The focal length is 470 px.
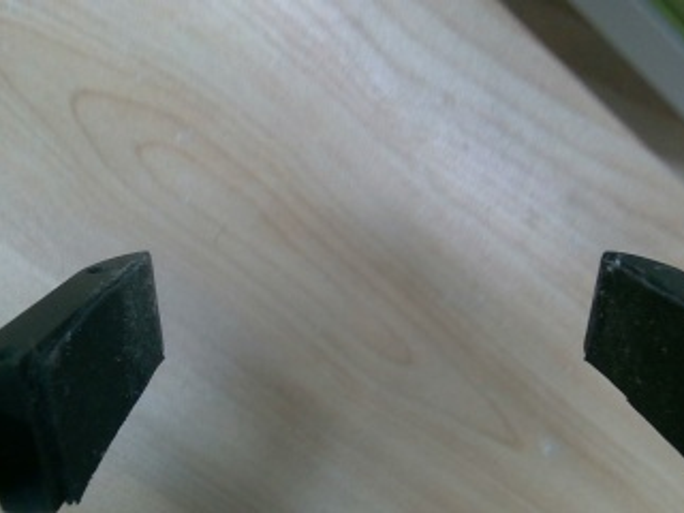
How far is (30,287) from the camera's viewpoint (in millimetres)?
136

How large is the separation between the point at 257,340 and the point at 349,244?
0.135 feet

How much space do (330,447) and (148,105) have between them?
118mm

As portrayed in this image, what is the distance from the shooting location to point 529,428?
0.154 m

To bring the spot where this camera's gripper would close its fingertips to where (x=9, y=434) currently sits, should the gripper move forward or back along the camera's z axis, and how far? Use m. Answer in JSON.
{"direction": "back", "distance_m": 0.052}

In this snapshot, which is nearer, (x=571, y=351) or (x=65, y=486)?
(x=65, y=486)

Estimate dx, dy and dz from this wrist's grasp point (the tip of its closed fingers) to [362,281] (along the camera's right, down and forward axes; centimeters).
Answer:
(-0.4, -0.1, 3.0)

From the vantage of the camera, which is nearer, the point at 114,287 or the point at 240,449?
the point at 114,287

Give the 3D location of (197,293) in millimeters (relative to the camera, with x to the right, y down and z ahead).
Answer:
(-43, 11, 140)

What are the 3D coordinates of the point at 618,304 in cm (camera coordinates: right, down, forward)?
(5.2, 0.9, 8.5)

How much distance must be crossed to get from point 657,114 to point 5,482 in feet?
0.581

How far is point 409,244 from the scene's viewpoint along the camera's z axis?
14.2 centimetres

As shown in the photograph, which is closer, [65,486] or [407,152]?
[65,486]

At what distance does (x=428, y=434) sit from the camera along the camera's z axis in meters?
0.152

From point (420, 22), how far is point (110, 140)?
0.094m

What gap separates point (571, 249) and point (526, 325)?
0.092ft

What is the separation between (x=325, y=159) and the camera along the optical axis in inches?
5.35

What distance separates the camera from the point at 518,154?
0.139 meters

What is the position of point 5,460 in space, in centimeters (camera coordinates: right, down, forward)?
(-4.4, 2.7, 6.1)

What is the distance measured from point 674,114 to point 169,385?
0.577ft

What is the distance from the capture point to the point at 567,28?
0.439ft

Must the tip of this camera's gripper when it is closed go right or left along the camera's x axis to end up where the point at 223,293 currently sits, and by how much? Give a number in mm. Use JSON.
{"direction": "left", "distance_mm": 46}

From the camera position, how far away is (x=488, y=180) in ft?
0.458

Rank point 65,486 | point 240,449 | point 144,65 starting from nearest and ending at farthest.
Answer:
point 65,486 → point 144,65 → point 240,449

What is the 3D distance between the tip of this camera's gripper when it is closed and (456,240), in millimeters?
41

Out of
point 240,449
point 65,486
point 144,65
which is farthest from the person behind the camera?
point 240,449

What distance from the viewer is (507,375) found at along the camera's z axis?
0.494 feet
